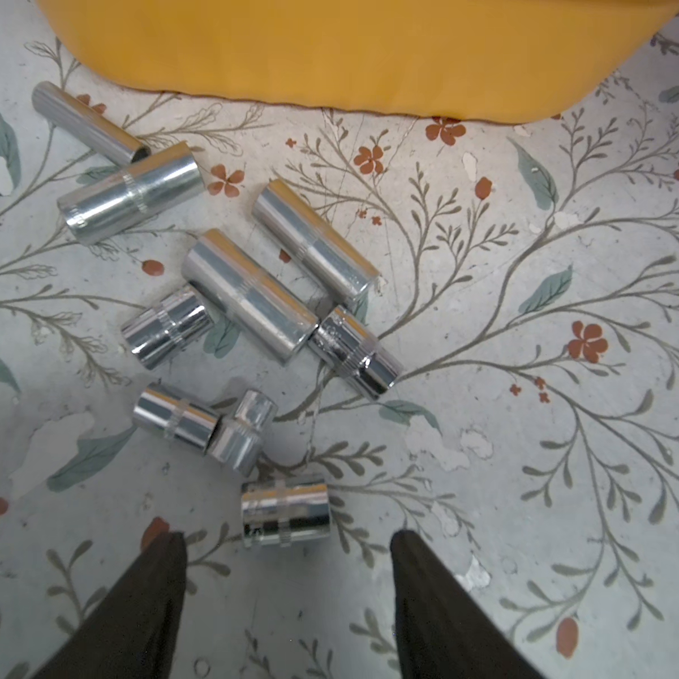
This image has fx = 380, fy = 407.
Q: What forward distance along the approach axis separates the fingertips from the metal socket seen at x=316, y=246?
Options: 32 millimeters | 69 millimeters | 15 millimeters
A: 69 millimeters
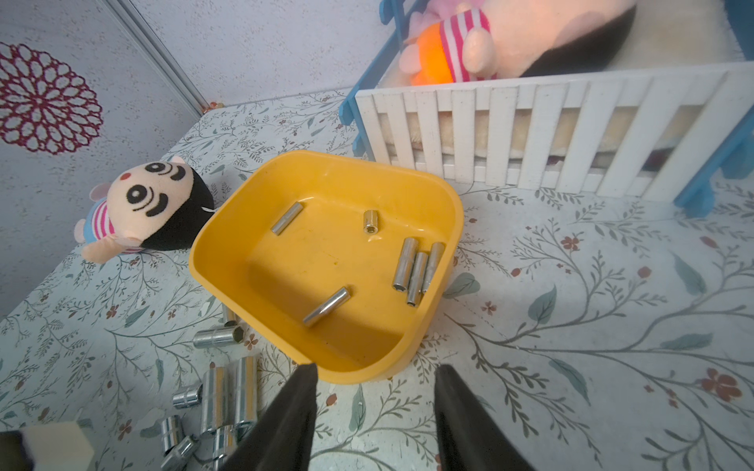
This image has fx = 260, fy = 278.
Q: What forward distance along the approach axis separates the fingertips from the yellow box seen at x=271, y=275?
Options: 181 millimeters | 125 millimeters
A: 181 millimeters
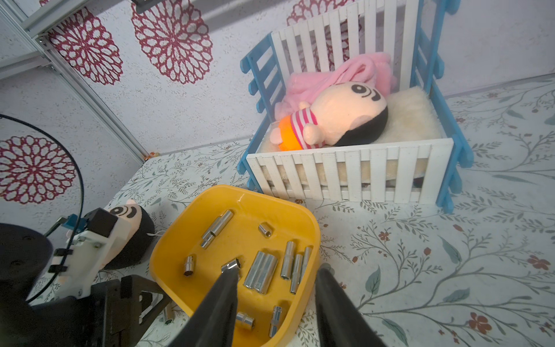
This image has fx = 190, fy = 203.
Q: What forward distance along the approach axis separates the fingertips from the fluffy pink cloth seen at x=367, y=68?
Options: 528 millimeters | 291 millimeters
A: 291 millimeters
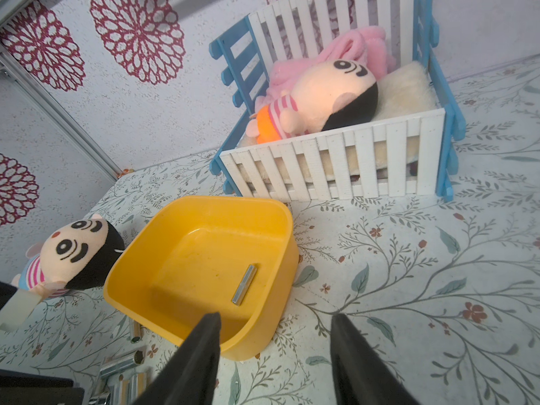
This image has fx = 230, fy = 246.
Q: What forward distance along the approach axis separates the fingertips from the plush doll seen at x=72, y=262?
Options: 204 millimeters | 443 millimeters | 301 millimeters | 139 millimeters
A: 204 millimeters
